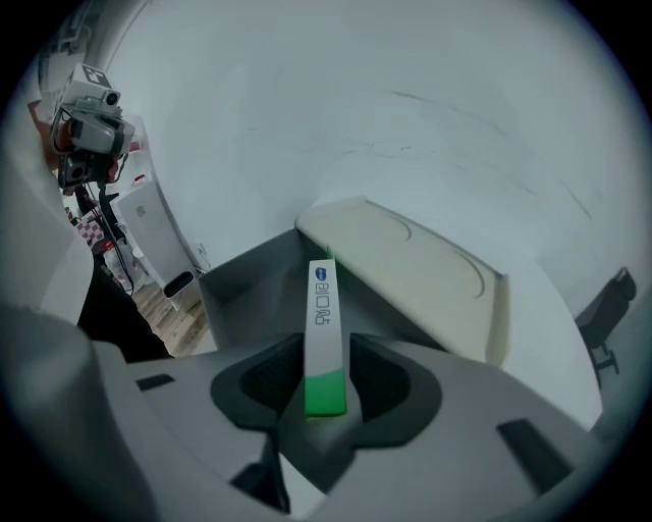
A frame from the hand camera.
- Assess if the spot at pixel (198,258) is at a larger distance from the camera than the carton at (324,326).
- Yes
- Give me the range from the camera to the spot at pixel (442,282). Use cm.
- Approx. 12.3 cm
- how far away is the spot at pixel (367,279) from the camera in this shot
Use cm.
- Approx. 12.5 cm
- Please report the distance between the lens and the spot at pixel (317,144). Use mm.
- Approx. 354 mm
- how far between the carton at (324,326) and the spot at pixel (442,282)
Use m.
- Approx. 0.115 m
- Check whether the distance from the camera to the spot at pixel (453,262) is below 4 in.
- No
